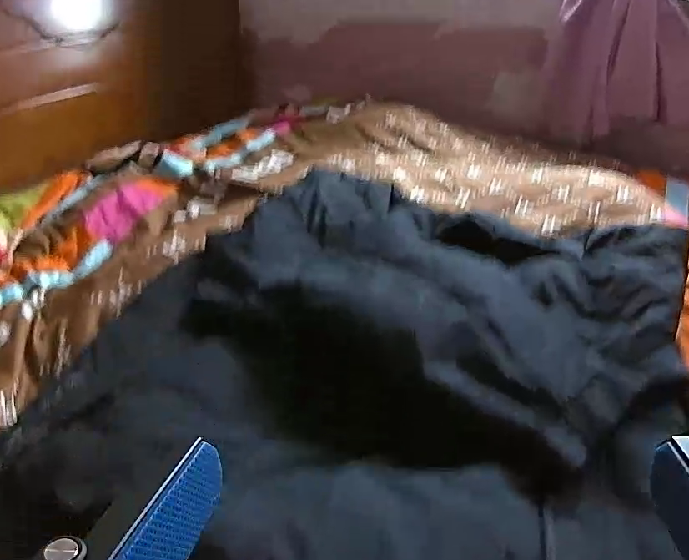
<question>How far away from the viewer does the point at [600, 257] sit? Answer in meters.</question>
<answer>0.471 m</answer>
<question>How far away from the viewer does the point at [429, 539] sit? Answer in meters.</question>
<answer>0.220 m</answer>
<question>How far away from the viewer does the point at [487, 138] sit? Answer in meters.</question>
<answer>1.217 m</answer>
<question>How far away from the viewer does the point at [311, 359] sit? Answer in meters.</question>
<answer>0.379 m</answer>
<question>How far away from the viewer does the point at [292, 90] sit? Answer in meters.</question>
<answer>1.631 m</answer>
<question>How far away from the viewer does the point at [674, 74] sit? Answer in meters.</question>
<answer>1.054 m</answer>
